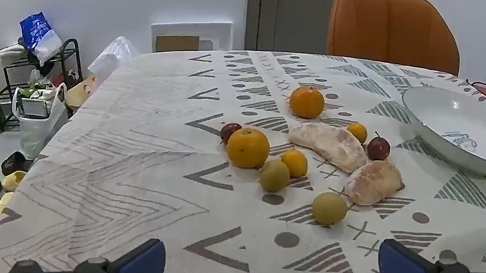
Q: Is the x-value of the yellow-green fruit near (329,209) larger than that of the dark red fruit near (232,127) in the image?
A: Yes
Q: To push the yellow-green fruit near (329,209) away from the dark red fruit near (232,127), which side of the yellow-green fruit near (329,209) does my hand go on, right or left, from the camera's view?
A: Left
